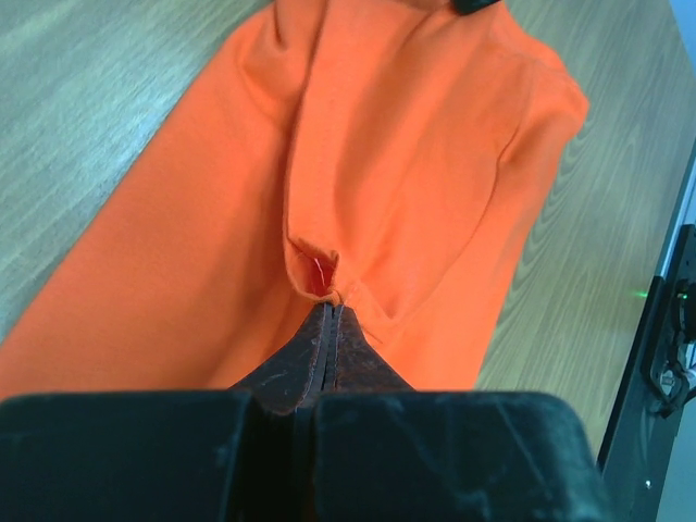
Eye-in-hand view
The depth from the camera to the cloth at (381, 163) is 7.8 inches.
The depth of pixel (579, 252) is 13.4 inches.
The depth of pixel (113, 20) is 5.9 inches.
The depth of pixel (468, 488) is 1.1 inches.
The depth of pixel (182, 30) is 6.5 inches.
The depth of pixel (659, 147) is 17.4 inches.
